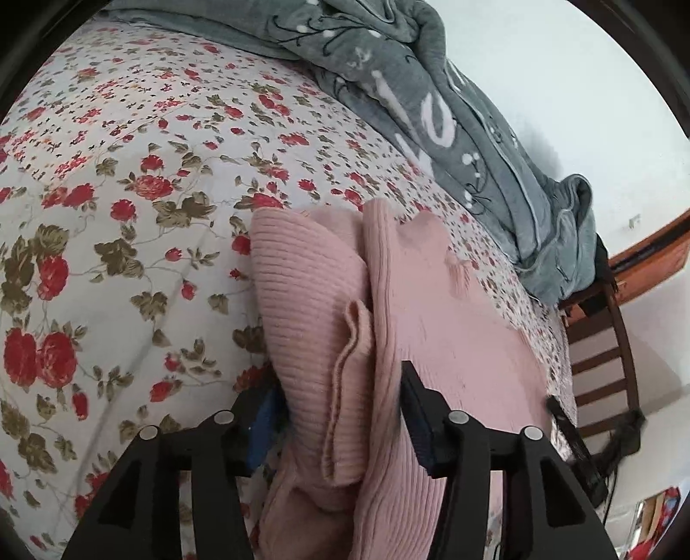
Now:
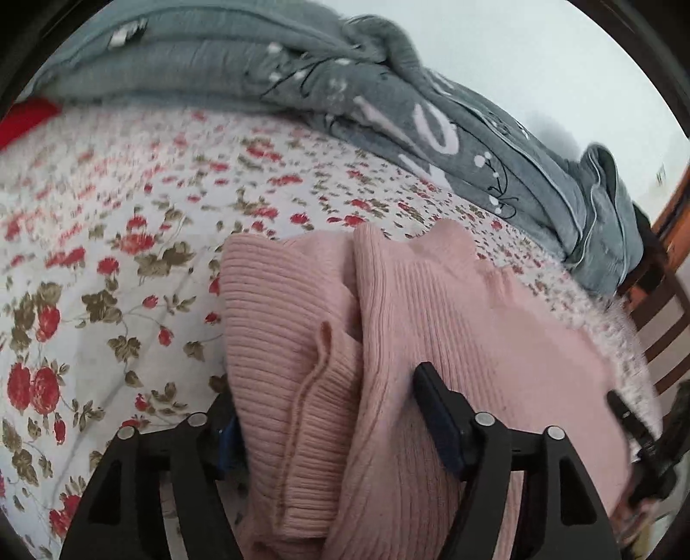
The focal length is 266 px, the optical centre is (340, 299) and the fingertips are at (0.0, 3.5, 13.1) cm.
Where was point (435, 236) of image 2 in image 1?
[419, 225]
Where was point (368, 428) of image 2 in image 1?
[382, 396]
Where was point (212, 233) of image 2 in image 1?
[231, 187]
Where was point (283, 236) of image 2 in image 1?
[296, 203]
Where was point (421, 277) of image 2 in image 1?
[406, 262]
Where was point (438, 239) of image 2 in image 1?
[421, 229]
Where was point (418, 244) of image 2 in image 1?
[404, 230]
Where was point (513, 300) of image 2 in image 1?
[468, 293]
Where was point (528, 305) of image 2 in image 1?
[478, 299]
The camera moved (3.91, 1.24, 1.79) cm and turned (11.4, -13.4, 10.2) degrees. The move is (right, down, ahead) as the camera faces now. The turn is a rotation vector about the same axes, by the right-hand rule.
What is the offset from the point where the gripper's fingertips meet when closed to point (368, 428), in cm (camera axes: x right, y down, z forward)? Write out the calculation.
Match in image 1: (382, 396)
Lens distortion: small
Without the rotation = (382, 396) rotated by (-11.4, 13.4, -10.2) degrees = (483, 455)
Shift in x = 483 − 368 = 115 px
Pixels from centre = 483 − 340 = 143 px
Depth = (focal length × move right − pixels from centre × move ahead) ÷ shift = (266 × 3.91 − 143 × 1.79) ÷ 115 = (1040.06 − 255.97) ÷ 115 = 784.09 ÷ 115 = 6.8 cm
Right of the camera ≈ 0.8 cm
Down from the camera ≈ 3.6 cm
From the fingertips = (right, down, depth) − fingertips = (0.8, 3.6, 6.8) − (0.0, 3.5, 13.1) = (0.8, 0.1, -6.3) cm
Between the fingers? no
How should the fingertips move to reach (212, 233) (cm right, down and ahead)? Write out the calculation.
Match in image 1: (231, 187)
Lens distortion: large, but it mostly cancels out here
Without the rotation = (231, 187) rotated by (-11.4, 13.4, -10.2) degrees = (291, 263)
Shift in x = 291 − 212 = 79 px
Pixels from centre = 291 − 340 = -49 px
Depth = (focal length × move right − pixels from centre × move ahead) ÷ shift = (266 × 3.91 − (-49) × 1.79) ÷ 79 = (1040.06 − (-87.71)) ÷ 79 = 1127.77 ÷ 79 = 14.3 cm
Right of the camera ≈ -7.6 cm
Down from the camera ≈ -4.0 cm
From the fingertips = (right, down, depth) − fingertips = (-7.6, -4.0, 14.3) − (0.0, 3.5, 13.1) = (-7.6, -7.5, 1.2) cm
Between the fingers? no
